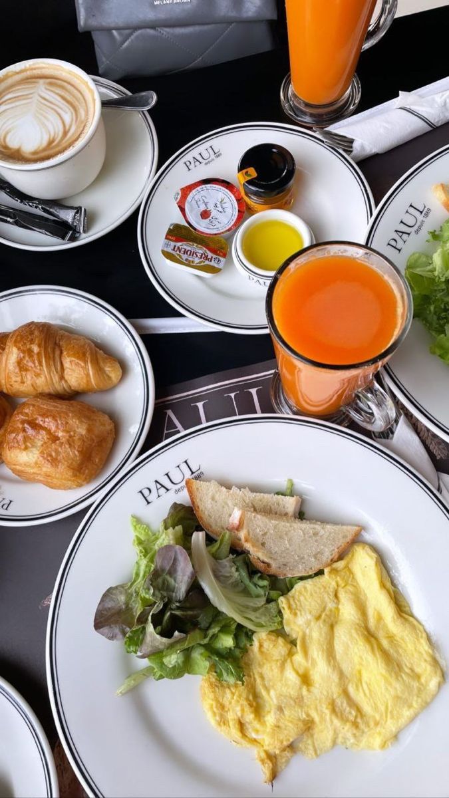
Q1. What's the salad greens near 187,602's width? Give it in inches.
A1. About 5.0in.

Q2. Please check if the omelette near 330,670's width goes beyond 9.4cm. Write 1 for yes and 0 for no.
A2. 1

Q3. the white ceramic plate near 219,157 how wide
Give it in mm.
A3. Somewhere near 163mm.

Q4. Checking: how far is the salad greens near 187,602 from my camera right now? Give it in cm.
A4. The salad greens near 187,602 sits about 59.2cm away.

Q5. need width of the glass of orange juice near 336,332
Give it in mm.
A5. Somewhere near 84mm.

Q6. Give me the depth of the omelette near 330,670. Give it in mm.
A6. Its depth is about 605mm.

